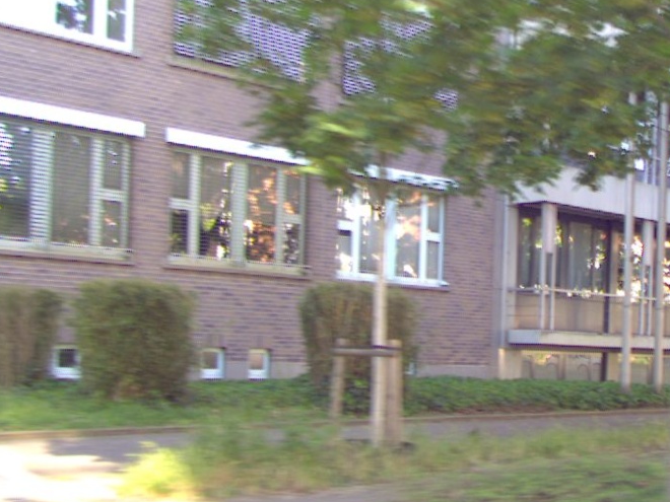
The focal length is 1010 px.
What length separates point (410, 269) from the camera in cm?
2231

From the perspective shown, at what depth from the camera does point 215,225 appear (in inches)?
958

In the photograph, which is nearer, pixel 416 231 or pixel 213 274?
pixel 213 274

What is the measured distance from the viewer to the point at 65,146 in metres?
17.9

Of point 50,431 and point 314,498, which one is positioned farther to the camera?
point 50,431

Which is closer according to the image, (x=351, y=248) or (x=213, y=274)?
(x=213, y=274)

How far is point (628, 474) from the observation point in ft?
20.7

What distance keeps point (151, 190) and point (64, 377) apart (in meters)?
4.27

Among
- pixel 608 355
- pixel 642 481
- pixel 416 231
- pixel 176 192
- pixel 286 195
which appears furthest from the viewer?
pixel 608 355

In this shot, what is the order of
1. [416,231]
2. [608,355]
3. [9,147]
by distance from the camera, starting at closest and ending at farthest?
[9,147], [416,231], [608,355]

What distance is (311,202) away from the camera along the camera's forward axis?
67.4ft

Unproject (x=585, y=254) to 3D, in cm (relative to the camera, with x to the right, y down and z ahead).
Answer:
(672, 8, 2662)

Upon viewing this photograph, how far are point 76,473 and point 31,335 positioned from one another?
21.6ft

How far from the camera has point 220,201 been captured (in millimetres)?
19580

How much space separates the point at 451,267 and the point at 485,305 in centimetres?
136

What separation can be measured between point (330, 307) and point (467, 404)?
9.15 ft

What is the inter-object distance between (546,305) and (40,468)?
15922 mm

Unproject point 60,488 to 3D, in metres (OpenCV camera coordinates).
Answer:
(-2.15, 1.81, 8.09)

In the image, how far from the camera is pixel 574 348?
25.0 m

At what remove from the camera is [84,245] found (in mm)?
17969

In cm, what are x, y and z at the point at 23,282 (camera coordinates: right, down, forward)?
(-505, 54, 1718)

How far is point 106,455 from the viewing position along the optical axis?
388 inches

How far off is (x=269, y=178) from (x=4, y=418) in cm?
966
